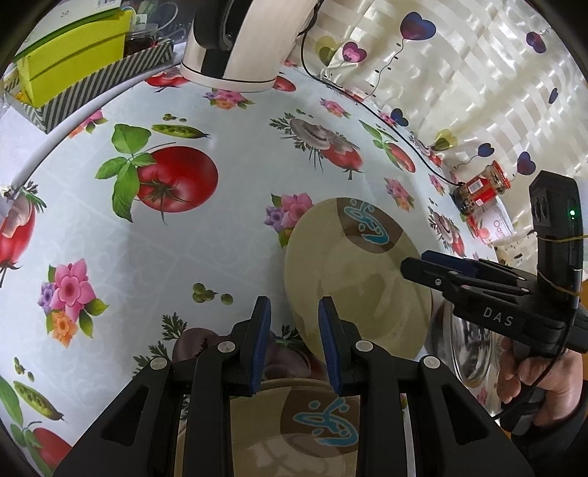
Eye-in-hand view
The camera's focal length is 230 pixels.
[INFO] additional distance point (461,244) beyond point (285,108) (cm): 6.2
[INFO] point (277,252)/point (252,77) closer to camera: point (277,252)
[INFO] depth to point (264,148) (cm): 20.1
